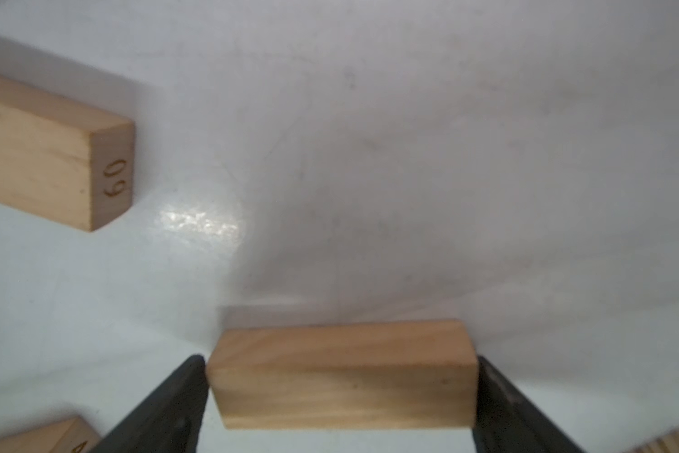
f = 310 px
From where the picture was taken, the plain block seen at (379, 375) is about 8 centimeters away.
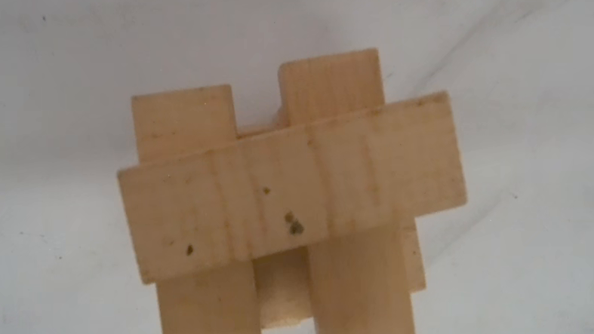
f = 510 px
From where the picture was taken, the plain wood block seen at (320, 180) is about 11 centimeters away.
